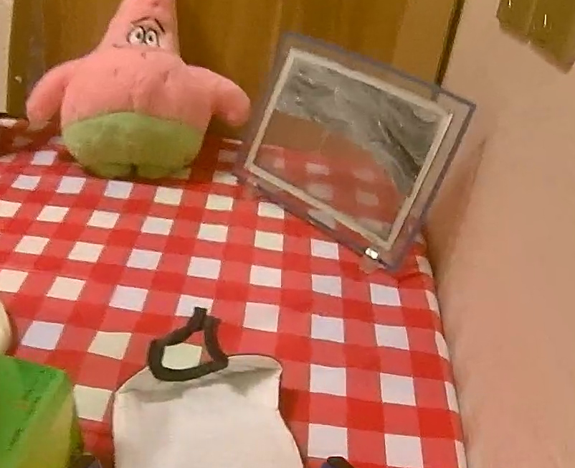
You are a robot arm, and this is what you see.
From where the picture was taken, the surface at (397, 124) is about 19 inches away.
The range from the camera to the surface at (184, 390) is 13 inches.
In the real scene, the surface at (79, 391) and the surface at (397, 124) are separated by 14 inches, point to point.
Seen from the camera, the surface at (254, 3) lies at a depth of 24 inches.
The depth offset of the surface at (333, 292) relative to the surface at (79, 391) is 5 inches.
